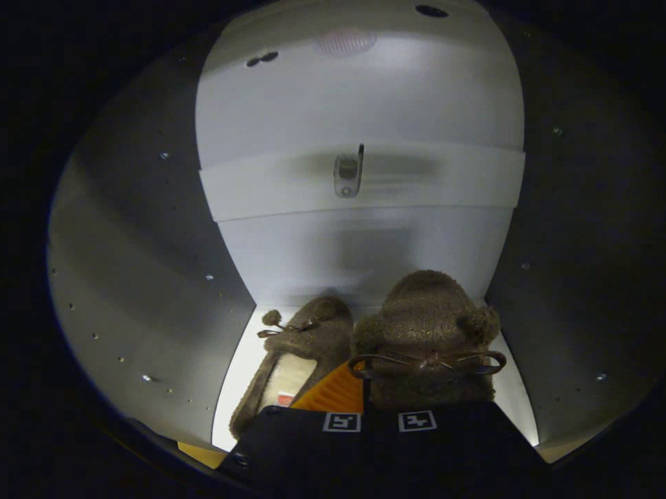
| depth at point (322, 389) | 91 mm |
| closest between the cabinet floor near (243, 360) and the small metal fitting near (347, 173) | the small metal fitting |
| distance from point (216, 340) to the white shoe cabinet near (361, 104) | 322 mm |
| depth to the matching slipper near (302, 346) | 178 mm |
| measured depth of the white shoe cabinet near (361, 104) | 157 mm |
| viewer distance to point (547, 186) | 120 mm |
